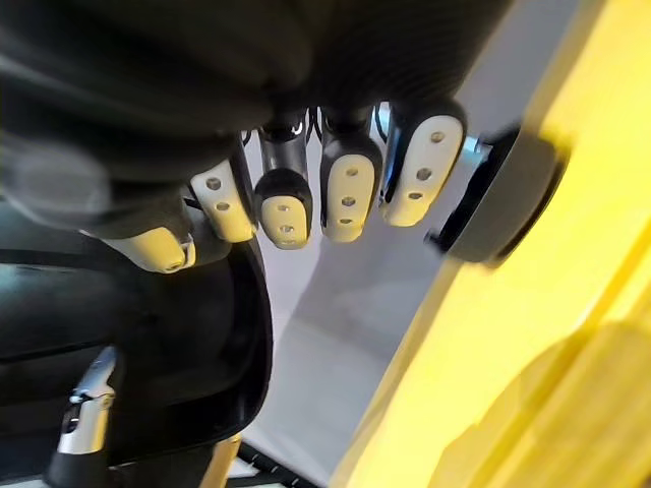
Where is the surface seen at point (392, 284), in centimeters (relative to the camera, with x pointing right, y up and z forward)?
(21.6, -8.3, 88.7)

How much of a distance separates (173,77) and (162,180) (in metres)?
0.021

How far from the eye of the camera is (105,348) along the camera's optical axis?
247 millimetres

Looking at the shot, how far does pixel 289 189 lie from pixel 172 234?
0.040 m

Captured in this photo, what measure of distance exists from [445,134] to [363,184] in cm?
4.2

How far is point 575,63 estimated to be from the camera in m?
0.395

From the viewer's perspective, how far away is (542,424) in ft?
0.593

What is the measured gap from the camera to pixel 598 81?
1.023 ft

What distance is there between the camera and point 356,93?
2.58 inches

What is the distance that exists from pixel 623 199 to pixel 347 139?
212mm

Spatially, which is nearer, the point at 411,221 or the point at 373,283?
the point at 411,221

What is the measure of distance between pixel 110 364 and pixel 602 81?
20.26 inches

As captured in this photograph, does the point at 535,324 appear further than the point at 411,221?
Yes

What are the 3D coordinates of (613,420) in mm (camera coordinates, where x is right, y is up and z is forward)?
(155, -87, 158)

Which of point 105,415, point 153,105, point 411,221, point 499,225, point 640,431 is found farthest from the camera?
point 499,225

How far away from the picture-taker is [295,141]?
0.114 meters

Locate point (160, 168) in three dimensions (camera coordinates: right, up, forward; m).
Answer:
(-0.031, 0.017, 0.060)

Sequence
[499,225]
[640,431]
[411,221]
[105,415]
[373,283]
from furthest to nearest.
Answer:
[373,283] → [499,225] → [105,415] → [640,431] → [411,221]

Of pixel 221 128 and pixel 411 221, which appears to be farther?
pixel 411 221

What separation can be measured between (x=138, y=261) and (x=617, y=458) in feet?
0.795

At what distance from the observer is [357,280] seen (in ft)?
3.011

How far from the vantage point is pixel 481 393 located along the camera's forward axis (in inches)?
9.94

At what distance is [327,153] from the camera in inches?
4.33
